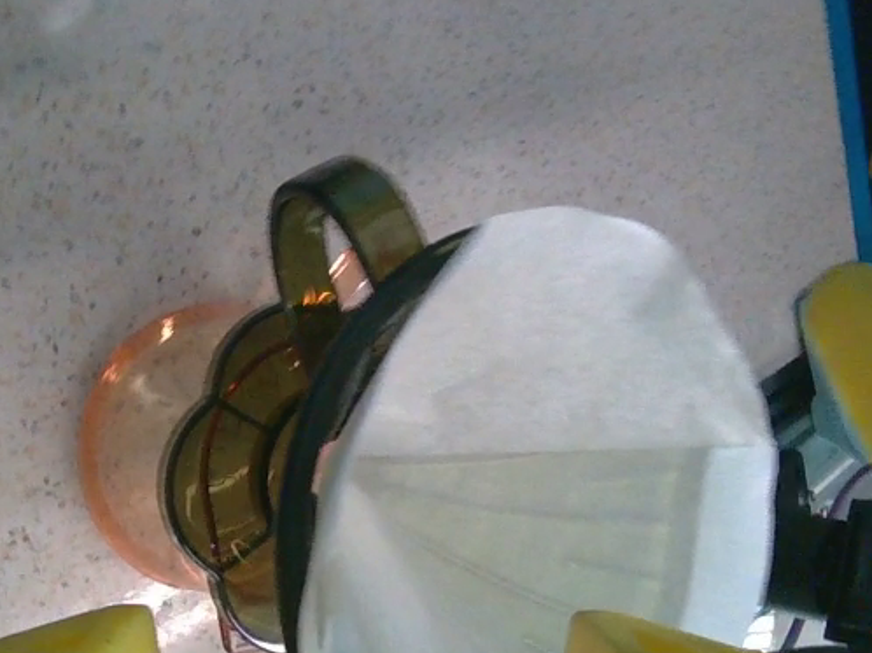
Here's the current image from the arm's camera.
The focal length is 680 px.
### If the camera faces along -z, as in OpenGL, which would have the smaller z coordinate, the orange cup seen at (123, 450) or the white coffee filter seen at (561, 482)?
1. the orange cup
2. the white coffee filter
1.

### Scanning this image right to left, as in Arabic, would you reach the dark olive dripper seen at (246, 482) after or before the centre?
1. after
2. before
1.

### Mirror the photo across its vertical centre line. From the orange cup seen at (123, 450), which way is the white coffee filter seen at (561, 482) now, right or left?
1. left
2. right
1.

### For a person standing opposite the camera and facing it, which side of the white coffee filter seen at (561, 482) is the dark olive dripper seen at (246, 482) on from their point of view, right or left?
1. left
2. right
2.

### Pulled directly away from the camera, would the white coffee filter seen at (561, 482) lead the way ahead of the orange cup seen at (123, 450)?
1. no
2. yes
1.

